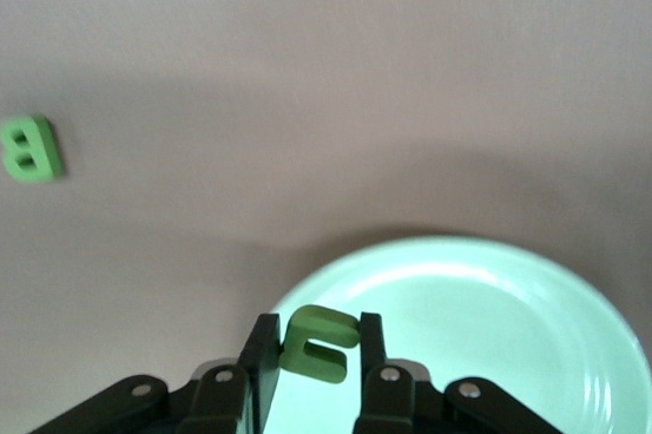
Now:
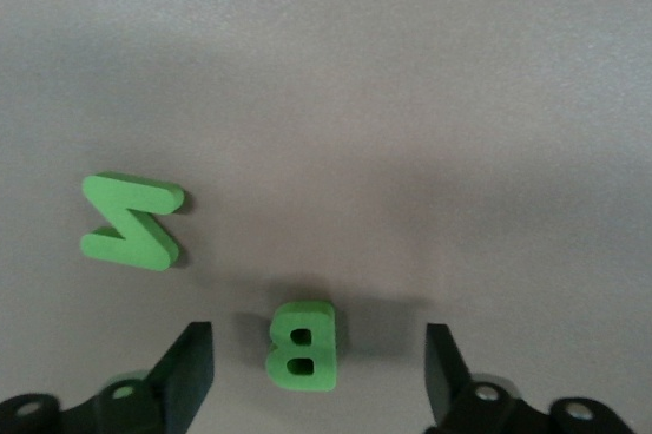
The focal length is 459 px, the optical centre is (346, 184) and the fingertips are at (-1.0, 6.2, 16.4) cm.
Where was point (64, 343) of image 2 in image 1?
out of view
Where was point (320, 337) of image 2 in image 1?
[32, 139]
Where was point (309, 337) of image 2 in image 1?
[26, 139]
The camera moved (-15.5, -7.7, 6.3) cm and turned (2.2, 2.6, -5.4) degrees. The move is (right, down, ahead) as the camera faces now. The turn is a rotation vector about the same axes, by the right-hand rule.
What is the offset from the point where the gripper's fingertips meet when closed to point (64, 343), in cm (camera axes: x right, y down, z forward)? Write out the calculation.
Match in image 1: out of view, so can't triangulate
Depth by eye ≈ 17.3 cm
Right of the camera ≈ -10.8 cm
Down from the camera ≈ 6.1 cm
Offset = (right, down, depth) − fingertips = (-10.8, 6.1, 17.3) − (-1.0, 6.2, 16.4) = (-9.8, -0.1, 0.9) cm
Between the fingers? no
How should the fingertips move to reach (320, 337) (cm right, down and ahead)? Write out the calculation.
Match in image 1: (32, 139)
Lens distortion: small
Corrected for the turn = (32, 139) rotated by (-2.2, -2.6, 5.4) degrees = (7, 124)
Shift in x = 7 − 320 = -313 px
Pixels from centre = 7 − 346 = -339 px
Depth = (focal length × move right − pixels from centre × move ahead) / shift = (459 × (-15.5) − (-339) × 6.3) / (-313) = (-7114.5 − (-2135.7)) / (-313) = -4978.8 / (-313) = 15.9 cm
Right of the camera = (x − centre x) × depth / focal length = (320 − 346) × 15.9 / 459 = -0.9 cm
Down from the camera = (y − centre y) × depth / focal length = (337 − 184) × 15.9 / 459 = 5.3 cm
Offset = (right, down, depth) − fingertips = (-0.9, 5.3, 15.9) − (-1.0, 6.2, 16.4) = (0.1, -0.9, -0.5) cm
Between the fingers? yes
